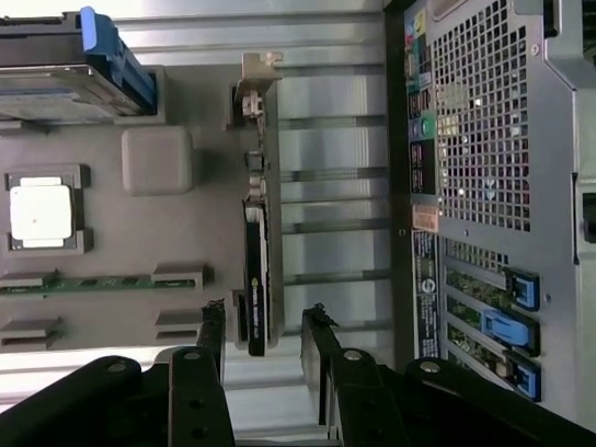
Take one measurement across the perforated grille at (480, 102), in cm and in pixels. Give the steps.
Actual span ~ 10.9 cm
Edges: (478, 12), (483, 223)
Apparent span = sqrt((483 - 478)**2 + (223 - 12)**2) = 211 px
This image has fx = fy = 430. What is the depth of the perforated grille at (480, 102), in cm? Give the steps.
Distance from the camera = focal length * actual span / apparent span = 430 * 10.9 / 211 = 22.2 cm
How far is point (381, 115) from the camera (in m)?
0.326
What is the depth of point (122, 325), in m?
0.320
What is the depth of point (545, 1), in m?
0.177
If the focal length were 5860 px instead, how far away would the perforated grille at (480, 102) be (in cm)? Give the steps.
Distance from the camera = focal length * actual span / apparent span = 5860 * 10.9 / 211 = 302.7 cm
